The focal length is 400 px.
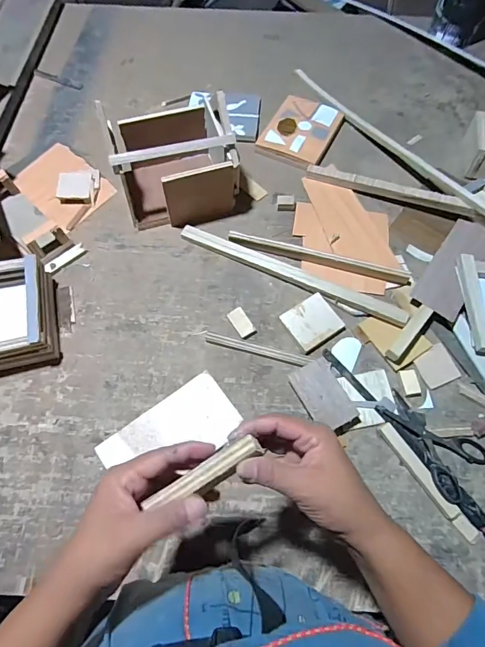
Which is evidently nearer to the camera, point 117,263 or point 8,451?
point 8,451

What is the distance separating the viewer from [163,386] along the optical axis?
22.27 inches

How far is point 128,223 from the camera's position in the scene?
27.08 inches

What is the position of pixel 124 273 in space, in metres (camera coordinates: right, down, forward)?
(-0.192, -0.082, 0.645)

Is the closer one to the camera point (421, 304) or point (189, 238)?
point (421, 304)

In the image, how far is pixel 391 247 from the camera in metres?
0.671

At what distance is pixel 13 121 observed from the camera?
0.787m

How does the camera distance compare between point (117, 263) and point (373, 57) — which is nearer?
point (117, 263)

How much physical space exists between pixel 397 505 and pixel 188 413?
0.957 ft

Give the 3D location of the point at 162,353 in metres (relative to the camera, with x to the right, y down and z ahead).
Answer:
(-0.119, 0.045, 0.589)

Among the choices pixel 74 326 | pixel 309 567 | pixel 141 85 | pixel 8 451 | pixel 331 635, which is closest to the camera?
pixel 331 635

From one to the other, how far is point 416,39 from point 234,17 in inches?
17.64

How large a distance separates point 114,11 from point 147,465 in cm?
108.8

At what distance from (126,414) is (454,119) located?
2.791 feet

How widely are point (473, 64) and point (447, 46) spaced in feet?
0.251

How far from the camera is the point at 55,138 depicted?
0.774 m

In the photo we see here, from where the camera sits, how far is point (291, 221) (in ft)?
2.261

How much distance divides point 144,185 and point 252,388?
403 mm

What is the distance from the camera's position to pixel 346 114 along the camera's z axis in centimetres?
78.3

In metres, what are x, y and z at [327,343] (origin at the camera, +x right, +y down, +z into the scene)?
(0.129, 0.030, 0.601)

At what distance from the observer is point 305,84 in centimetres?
83.2

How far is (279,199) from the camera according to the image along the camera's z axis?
699 mm

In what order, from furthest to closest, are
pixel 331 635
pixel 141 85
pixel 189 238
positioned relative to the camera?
pixel 141 85
pixel 189 238
pixel 331 635
